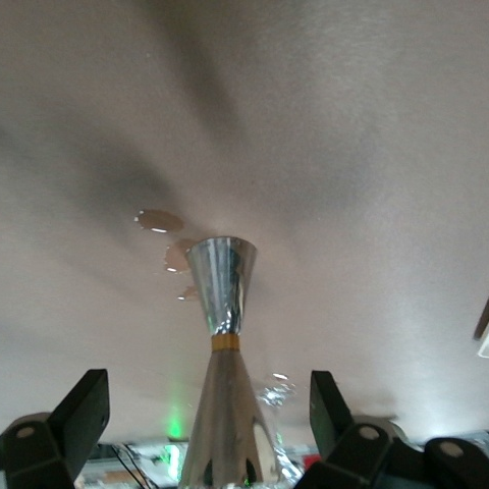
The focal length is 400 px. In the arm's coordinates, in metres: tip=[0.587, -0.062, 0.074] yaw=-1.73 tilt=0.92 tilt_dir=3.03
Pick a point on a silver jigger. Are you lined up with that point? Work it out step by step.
Silver jigger: pixel (224, 325)
Where the gripper would land if lowered straight down: (208, 398)
Error right in the image ≈ 0.009 m
Error up in the image ≈ -0.022 m, after correcting for the viewing angle (in raw pixels, the point is above the landing spot)
Image right, in the arm's axes = (cos(yaw), sin(yaw)) = (cos(-1.73), sin(-1.73)) = (-0.159, -0.987)
Image up, in the arm's axes = (-sin(yaw), cos(yaw)) = (0.987, -0.159)
Move = error right * image right + error up * image up = 0.009 * (-0.159, -0.987) + (-0.022) * (0.987, -0.159) = (-0.023, -0.005) m
Target = tip + move = (0.587, -0.062) + (-0.023, -0.005) = (0.564, -0.067) m
Length of the move = sqrt((-0.023)^2 + (-0.005)^2) = 0.024 m
Lined up (within 0.02 m)? 0.024 >= 0.02, so no
